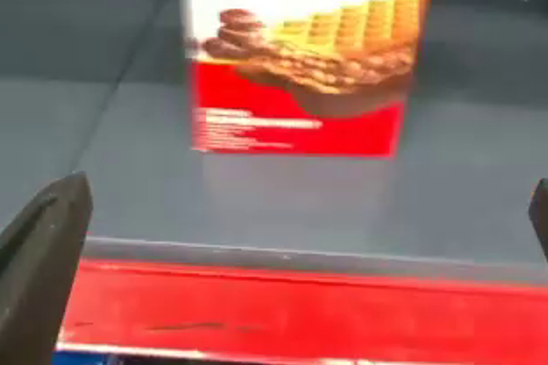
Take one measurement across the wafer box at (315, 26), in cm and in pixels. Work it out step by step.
True size ≈ 10.3 cm
Edge pixels: (184, 26), (423, 26)
Apparent size = 423 − 184 = 239 px
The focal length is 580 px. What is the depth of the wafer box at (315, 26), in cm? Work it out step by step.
Depth = focal length × true size ÷ apparent size = 580 × 10.3 ÷ 239 = 25.0 cm
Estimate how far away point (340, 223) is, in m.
0.257
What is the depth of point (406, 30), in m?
0.251
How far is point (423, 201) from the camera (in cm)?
27.0
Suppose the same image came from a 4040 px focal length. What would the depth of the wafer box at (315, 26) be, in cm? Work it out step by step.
Depth = focal length × true size ÷ apparent size = 4040 × 10.3 ÷ 239 = 174.1 cm
